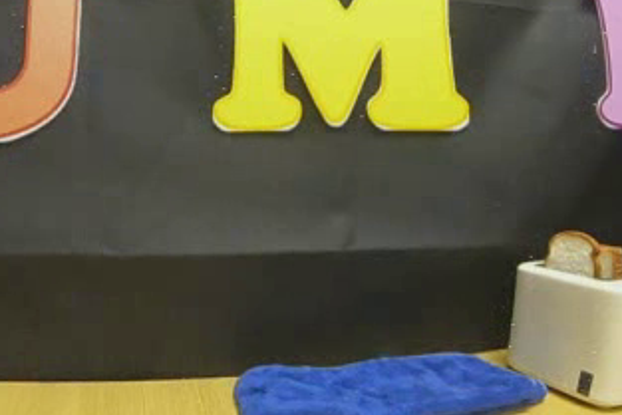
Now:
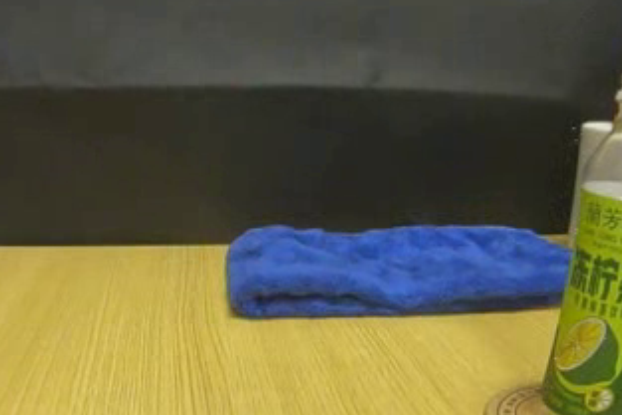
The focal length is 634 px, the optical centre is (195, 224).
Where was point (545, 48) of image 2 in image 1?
[490, 203]
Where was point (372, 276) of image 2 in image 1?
[354, 406]
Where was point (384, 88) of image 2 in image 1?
[356, 247]
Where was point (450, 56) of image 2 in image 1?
[409, 216]
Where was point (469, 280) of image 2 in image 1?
[428, 405]
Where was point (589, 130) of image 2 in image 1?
[524, 270]
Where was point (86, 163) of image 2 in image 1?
[114, 315]
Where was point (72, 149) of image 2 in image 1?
[102, 303]
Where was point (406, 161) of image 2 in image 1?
[374, 304]
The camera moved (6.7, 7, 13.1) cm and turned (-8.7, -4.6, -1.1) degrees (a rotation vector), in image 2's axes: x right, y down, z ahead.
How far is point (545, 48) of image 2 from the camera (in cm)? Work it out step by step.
Match in image 1: (490, 203)
Lens distortion: too large to triangulate
Estimated depth ~ 55.0 cm
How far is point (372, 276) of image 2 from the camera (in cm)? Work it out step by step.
Match in image 1: (354, 406)
Lens distortion: too large to triangulate
Estimated depth ~ 44.8 cm
